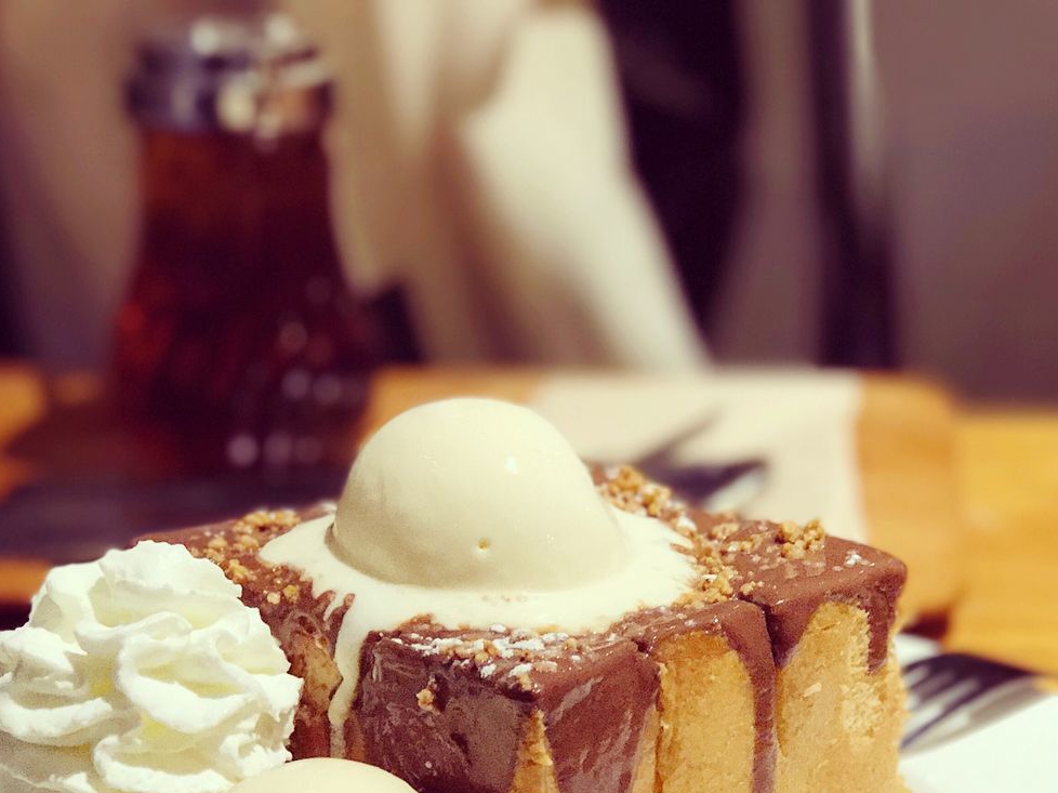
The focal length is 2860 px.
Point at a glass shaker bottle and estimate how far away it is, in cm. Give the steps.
Position in the image: (237, 261)
Endpoints: (225, 20), (258, 480)
Apparent size = sqrt((258 - 225)^2 + (480 - 20)^2) = 461 px
Physical size ≈ 13.2 cm
Depth = focal length * physical size / apparent size = 2860 * 13.2 / 461 = 81.9 cm
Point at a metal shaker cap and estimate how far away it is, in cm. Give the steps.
Position in the image: (232, 78)
Endpoints: (129, 79), (330, 78)
Apparent size = sqrt((330 - 129)^2 + (79 - 78)^2) = 201 px
Physical size ≈ 5.6 cm
Depth = focal length * physical size / apparent size = 2860 * 5.6 / 201 = 79.7 cm
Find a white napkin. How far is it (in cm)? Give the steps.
Position in the image: (731, 433)
Endpoints: (534, 391), (854, 458)
Apparent size = sqrt((854 - 534)^2 + (458 - 391)^2) = 327 px
Physical size ≈ 9.5 cm
Depth = focal length * physical size / apparent size = 2860 * 9.5 / 327 = 83.1 cm
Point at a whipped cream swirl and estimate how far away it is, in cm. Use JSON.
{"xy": [118, 738], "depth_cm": 51.7}
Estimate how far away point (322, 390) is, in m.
0.830
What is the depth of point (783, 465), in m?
0.795
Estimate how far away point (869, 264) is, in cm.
102.7
